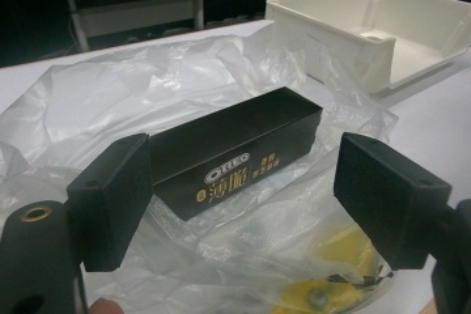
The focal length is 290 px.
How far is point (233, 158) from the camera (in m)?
0.214
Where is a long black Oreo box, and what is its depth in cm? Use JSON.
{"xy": [213, 153], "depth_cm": 20.4}
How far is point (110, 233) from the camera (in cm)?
7.6
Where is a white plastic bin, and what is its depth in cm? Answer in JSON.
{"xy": [415, 26], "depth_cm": 50.8}
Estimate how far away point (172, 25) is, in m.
1.846
